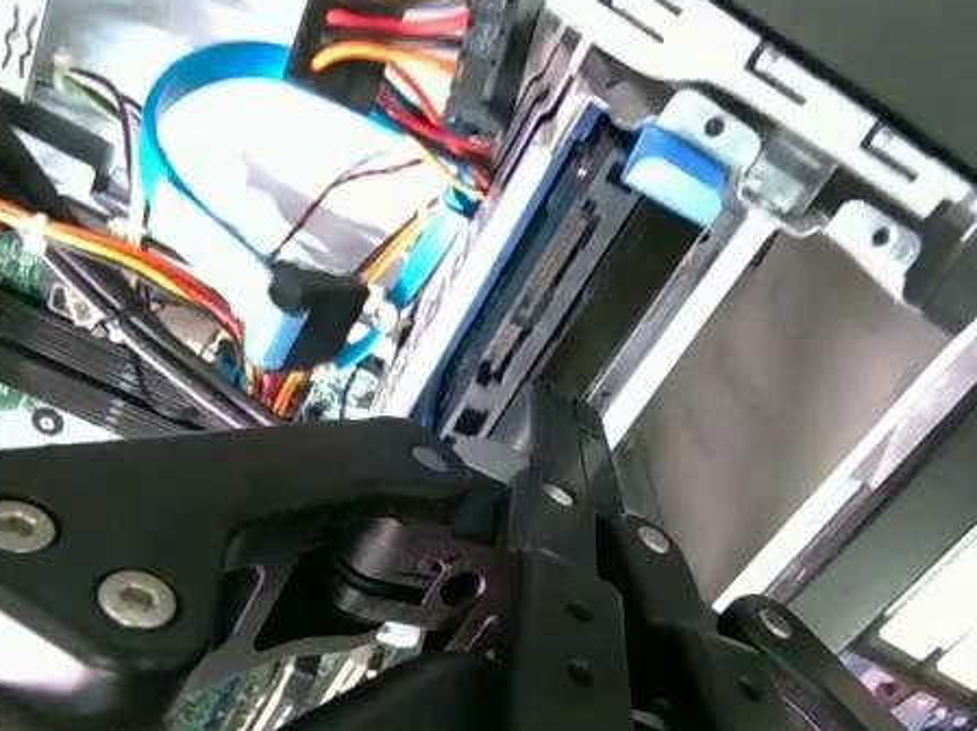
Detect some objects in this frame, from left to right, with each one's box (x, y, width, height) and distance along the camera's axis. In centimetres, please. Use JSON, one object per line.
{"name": "blue flat cable", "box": [139, 41, 150, 224], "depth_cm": 15.7}
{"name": "blue flat cable", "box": [333, 326, 50, 44], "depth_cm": 26.0}
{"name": "blue flat cable", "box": [389, 209, 79, 100], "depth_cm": 22.2}

